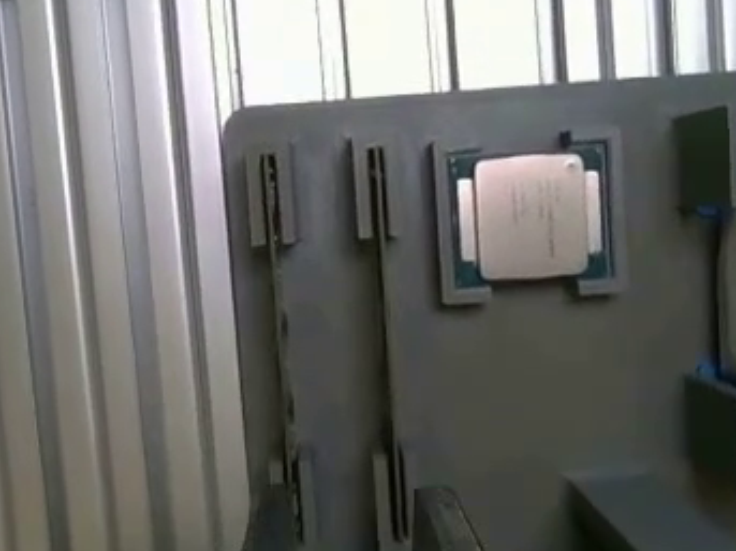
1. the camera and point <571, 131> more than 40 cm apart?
no
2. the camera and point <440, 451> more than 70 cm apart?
no
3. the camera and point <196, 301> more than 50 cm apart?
no
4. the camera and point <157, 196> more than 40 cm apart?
no
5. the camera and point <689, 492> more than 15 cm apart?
yes
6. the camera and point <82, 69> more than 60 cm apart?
no
